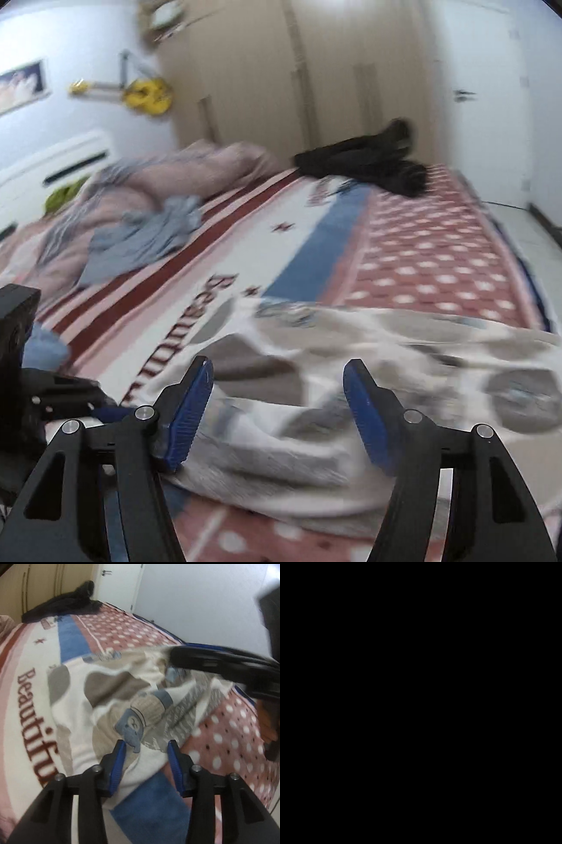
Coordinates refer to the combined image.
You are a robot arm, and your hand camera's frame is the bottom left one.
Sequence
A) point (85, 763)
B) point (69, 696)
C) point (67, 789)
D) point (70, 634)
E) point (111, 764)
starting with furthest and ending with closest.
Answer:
point (70, 634) → point (69, 696) → point (85, 763) → point (111, 764) → point (67, 789)

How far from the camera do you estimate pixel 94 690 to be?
16.4 cm

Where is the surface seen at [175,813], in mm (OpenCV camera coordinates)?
(40, 128, 111)

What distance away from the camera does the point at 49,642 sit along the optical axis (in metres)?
0.316

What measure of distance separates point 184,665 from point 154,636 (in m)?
0.378

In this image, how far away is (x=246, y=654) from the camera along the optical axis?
63mm

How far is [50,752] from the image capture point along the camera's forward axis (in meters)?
0.136

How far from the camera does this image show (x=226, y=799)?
0.161 feet

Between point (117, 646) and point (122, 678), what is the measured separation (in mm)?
184

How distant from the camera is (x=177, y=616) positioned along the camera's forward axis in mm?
1548

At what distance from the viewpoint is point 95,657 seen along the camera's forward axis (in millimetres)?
201

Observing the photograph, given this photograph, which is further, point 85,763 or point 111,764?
point 85,763

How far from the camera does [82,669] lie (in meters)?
0.181

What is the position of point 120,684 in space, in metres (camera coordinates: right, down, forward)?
(-0.027, -0.028, 0.185)

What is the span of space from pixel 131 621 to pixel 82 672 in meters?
0.462

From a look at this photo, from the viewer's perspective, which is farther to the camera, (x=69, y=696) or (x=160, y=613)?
(x=160, y=613)

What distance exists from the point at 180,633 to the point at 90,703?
1911 millimetres
